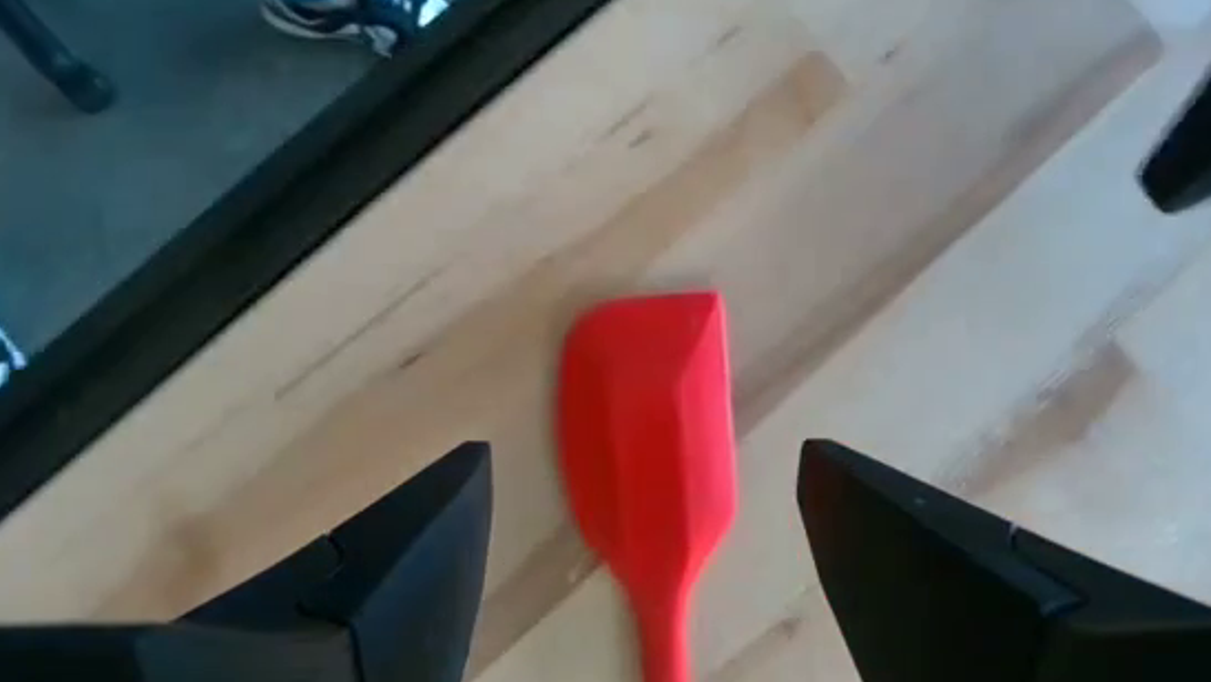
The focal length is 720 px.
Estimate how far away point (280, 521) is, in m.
0.16
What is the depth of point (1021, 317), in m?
0.17
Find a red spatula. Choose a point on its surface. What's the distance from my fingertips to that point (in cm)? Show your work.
Where the fingertips would meet: pixel (658, 465), depth ≈ 10.9 cm
Red spatula: pixel (643, 401), depth ≈ 15.7 cm
Forward = object depth - fingertip depth = 15.7 - 10.9 = 4.8 cm
Right of the fingertips ≈ 0.1 cm
Down from the fingertips ≈ -0.6 cm
Distance = sqrt(forward^2 + right^2 + down^2) = sqrt(4.8^2 + 0.1^2 + (-0.6)^2) = 4.8 cm
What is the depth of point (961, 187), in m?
0.17
